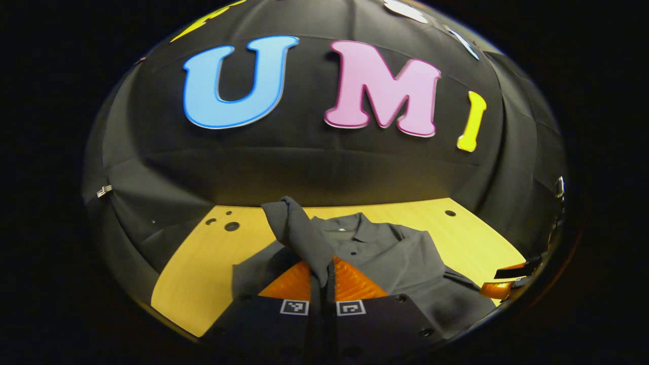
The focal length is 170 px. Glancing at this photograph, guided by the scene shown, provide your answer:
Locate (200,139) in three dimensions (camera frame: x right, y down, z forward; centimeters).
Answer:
(-35.4, -15.4, 35.0)

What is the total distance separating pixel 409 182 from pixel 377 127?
26.9 cm

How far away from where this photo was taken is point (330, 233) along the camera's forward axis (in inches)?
17.63

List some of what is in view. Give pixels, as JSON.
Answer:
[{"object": "sleeves", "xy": [296, 228]}]

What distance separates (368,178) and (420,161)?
7.88 inches

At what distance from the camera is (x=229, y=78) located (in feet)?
0.891

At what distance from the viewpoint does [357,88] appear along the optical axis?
1.105ft

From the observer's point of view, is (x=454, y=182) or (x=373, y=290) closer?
(x=373, y=290)

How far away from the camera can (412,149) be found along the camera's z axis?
1.486 ft

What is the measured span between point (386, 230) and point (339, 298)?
40.3 cm

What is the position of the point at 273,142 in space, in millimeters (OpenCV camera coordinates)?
(-132, -130, 400)

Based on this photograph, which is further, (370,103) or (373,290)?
(370,103)

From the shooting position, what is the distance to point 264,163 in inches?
17.10

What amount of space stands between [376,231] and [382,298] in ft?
1.292

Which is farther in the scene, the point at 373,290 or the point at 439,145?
the point at 439,145

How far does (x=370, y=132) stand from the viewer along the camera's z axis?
1.343 feet

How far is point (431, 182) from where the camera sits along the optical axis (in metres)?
0.546

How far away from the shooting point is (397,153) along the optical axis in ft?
1.494
